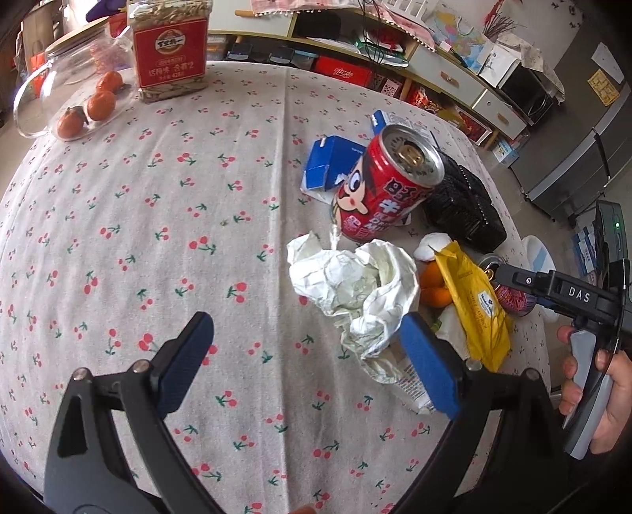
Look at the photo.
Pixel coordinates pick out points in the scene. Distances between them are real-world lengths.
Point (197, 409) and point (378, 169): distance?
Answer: 174mm
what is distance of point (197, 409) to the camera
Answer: 109mm
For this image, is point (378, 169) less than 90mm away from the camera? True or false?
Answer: false
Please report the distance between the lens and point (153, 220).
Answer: 152mm
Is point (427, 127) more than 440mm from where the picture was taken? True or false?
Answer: false
